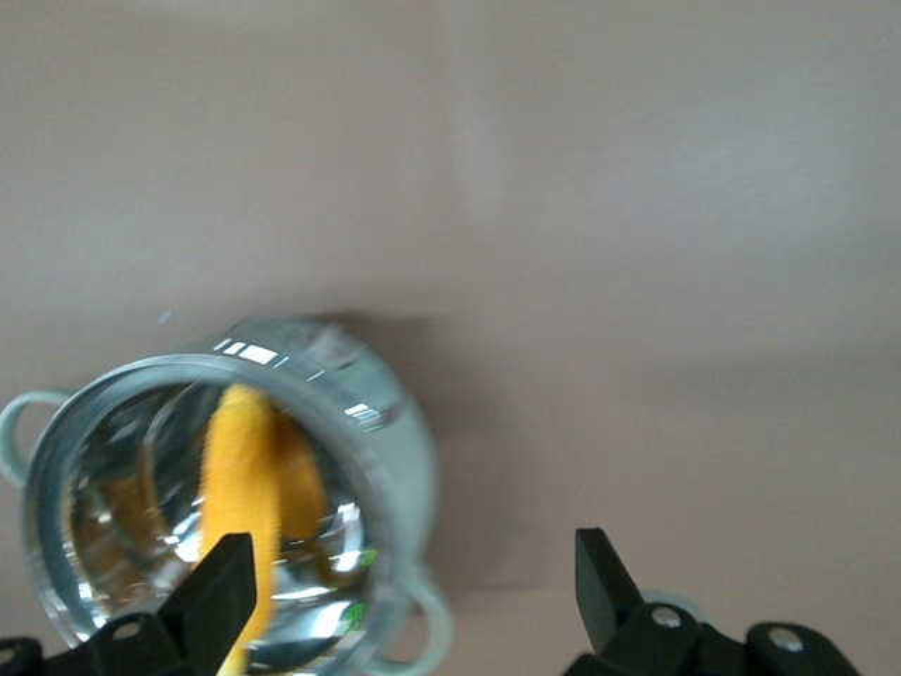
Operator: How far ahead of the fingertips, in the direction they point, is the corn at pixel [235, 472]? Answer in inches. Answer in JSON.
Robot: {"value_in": 5.2}
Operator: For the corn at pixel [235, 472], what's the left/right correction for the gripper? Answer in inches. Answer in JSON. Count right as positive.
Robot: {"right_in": -4.2}
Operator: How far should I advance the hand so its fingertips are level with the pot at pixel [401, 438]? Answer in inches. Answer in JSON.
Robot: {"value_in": 7.7}
